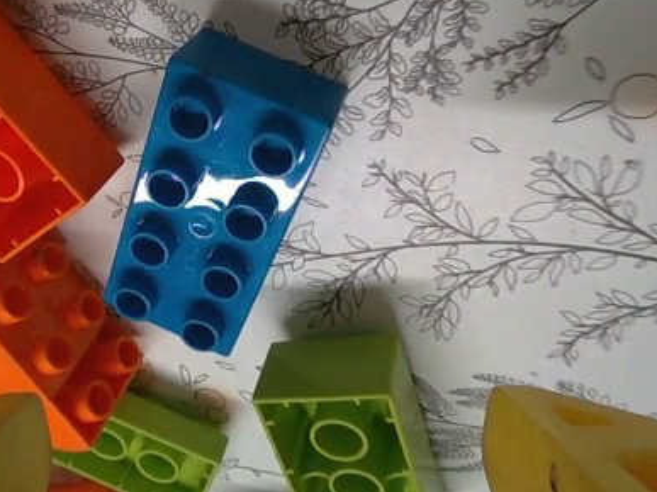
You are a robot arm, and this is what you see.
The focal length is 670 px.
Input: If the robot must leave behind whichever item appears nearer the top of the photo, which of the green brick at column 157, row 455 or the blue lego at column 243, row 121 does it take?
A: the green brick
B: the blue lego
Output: A: the green brick
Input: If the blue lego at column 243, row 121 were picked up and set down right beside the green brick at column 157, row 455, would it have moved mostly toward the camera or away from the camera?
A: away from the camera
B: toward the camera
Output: A: away from the camera
